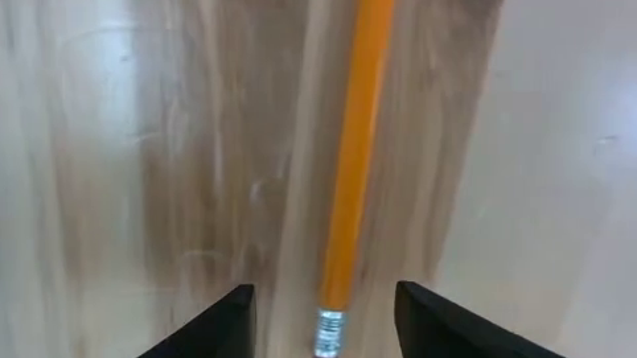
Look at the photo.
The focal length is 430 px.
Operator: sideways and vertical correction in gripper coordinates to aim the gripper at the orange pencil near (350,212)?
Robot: Shift 0.6cm right and 2.3cm up.
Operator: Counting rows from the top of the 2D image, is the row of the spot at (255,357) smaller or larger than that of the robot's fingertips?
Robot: The row number is larger for the spot at (255,357).
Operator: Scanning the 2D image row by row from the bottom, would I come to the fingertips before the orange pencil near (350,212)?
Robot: Yes.
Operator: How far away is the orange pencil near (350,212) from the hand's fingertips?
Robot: Distance is 2.4cm.
